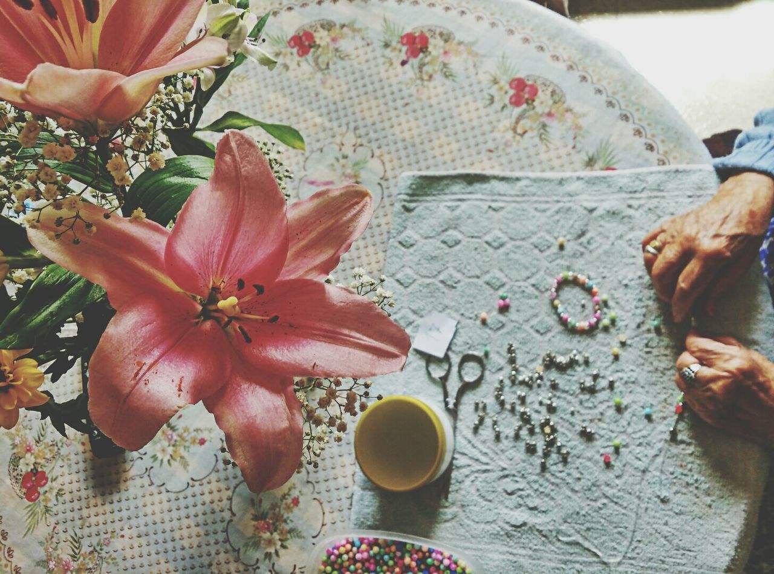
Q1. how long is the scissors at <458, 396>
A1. roughly 4.5 inches

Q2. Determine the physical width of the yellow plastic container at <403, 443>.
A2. roughly 3.0 inches

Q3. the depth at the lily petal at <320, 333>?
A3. roughly 20.9 inches

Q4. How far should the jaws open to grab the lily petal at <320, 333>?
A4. roughly 1.9 inches

